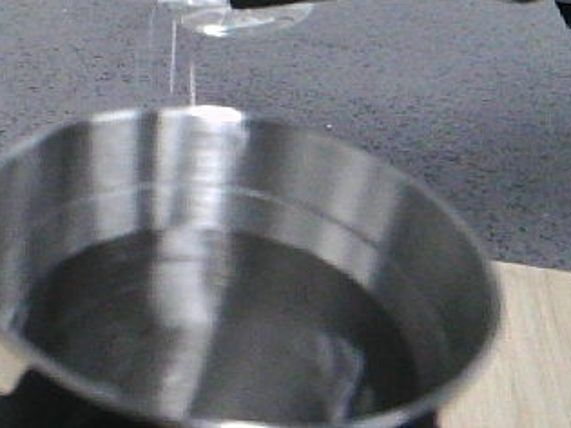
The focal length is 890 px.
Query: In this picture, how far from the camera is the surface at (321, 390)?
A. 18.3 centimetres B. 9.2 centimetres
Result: B
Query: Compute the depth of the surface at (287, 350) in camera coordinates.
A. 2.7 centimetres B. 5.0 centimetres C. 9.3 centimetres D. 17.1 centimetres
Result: C
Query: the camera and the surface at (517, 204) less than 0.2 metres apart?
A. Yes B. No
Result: B
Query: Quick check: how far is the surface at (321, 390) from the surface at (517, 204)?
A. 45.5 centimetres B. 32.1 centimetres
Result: B
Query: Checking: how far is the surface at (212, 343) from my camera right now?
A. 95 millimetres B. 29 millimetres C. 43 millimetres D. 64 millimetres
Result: A
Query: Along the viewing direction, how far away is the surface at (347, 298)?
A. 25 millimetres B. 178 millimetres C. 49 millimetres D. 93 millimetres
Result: D
